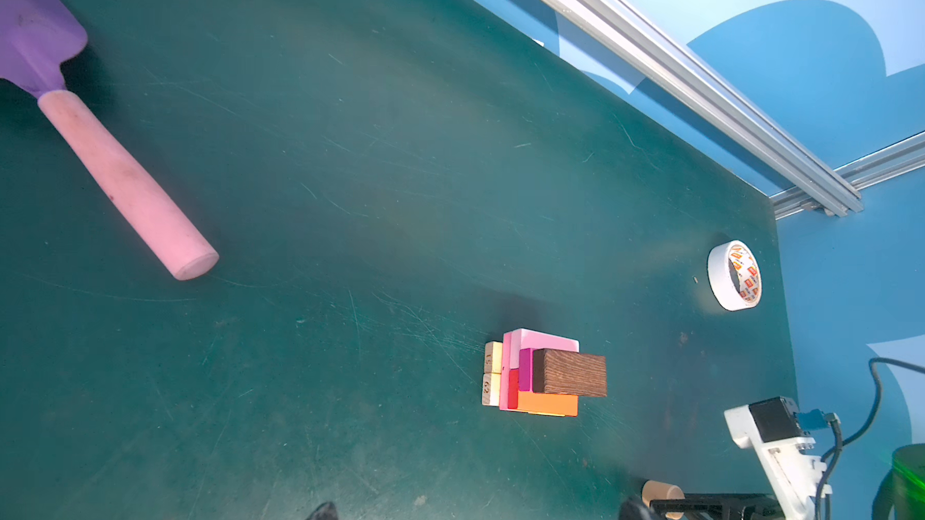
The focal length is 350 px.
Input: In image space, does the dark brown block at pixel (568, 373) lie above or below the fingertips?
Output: above
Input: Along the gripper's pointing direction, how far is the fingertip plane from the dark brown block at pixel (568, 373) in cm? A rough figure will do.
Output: 14 centimeters
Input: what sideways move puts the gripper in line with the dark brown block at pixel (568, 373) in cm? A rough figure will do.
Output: right: 7 centimeters
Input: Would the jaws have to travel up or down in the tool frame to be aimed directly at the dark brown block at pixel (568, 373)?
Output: down
